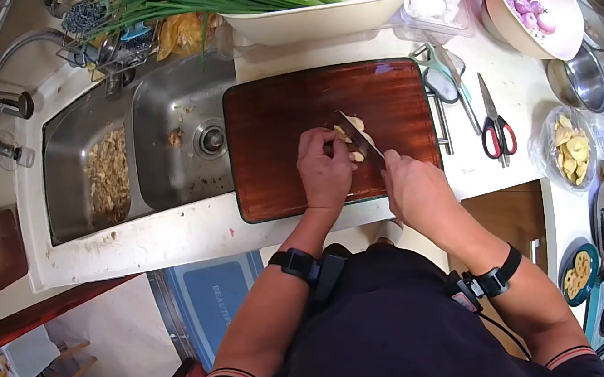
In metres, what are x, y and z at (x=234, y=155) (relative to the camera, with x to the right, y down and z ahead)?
(-0.121, -0.059, 0.492)

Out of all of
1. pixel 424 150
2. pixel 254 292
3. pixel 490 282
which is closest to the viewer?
pixel 490 282

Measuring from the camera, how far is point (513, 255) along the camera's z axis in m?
0.26

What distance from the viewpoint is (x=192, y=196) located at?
0.69m

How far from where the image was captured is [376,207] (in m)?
0.48

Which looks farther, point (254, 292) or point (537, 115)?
point (537, 115)

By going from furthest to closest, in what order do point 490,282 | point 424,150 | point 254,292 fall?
point 424,150
point 254,292
point 490,282

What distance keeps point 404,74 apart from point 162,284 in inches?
60.04

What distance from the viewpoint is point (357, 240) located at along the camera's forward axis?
1219 mm

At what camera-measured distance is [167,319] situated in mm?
1357

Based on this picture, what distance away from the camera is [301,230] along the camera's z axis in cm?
39.8

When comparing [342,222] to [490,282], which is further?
[342,222]

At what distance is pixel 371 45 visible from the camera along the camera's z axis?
1.599 ft

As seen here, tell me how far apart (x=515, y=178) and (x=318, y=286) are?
1.524 feet

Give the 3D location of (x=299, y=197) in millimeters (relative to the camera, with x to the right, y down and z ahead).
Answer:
(-4, 16, 476)

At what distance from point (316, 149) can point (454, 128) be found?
0.28 m

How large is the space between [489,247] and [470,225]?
3.7cm

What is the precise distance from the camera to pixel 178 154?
702 mm

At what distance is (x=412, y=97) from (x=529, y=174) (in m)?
0.32

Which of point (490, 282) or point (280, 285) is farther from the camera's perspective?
point (280, 285)

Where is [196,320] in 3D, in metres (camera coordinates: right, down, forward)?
(-0.604, 0.699, 1.333)

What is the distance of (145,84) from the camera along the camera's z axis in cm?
58.5

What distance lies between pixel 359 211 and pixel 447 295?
0.22m
